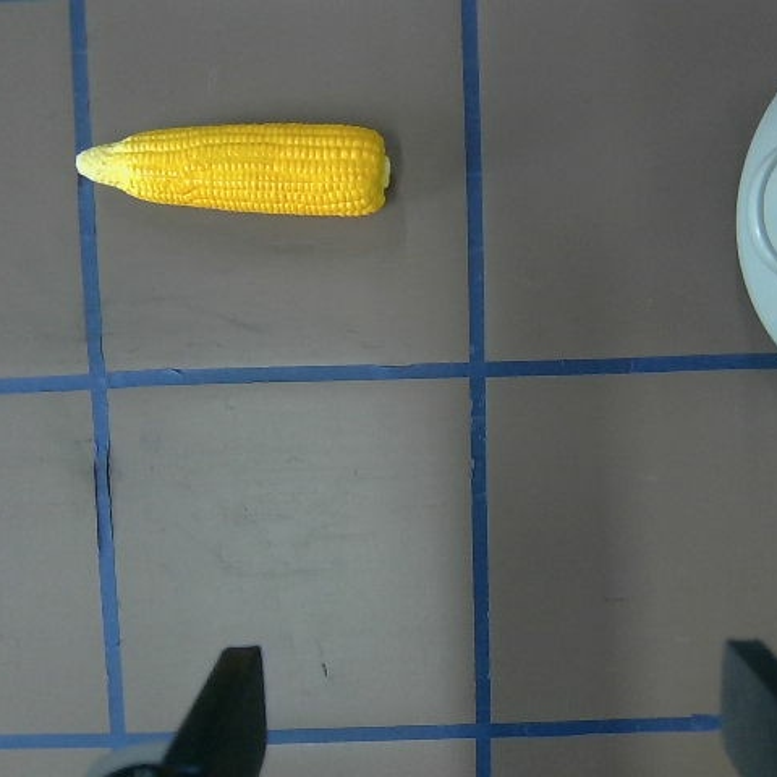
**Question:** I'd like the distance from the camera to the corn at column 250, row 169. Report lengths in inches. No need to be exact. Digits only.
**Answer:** 17

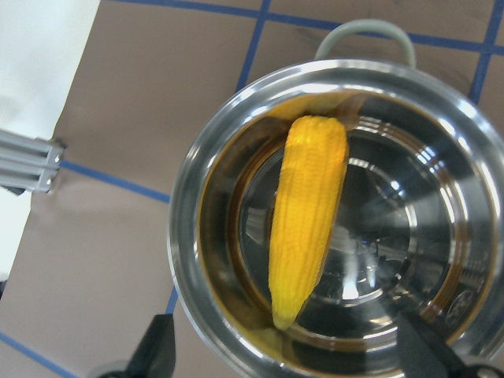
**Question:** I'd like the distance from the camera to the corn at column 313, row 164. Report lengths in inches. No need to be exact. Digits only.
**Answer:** 11

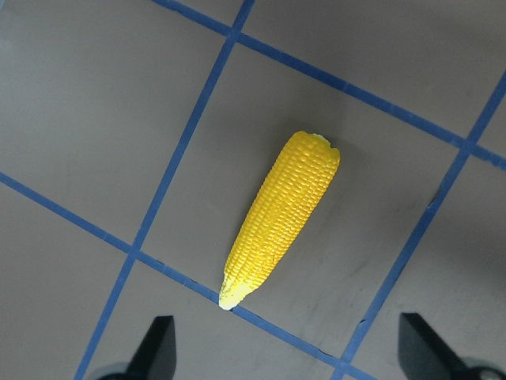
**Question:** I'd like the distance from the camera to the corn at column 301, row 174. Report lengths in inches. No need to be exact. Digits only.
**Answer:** 12

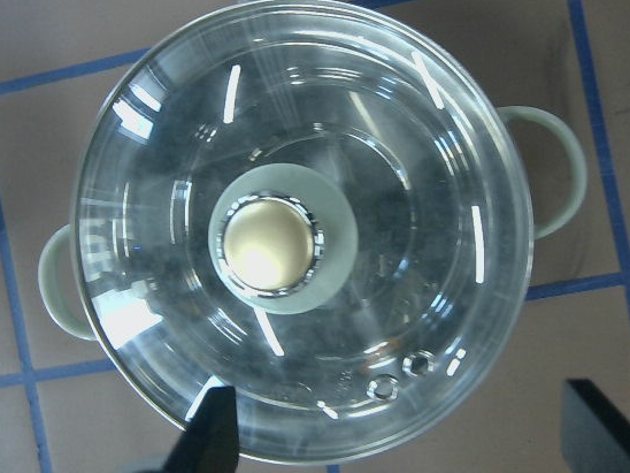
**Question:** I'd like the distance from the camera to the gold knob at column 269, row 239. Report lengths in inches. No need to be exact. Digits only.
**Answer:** 9

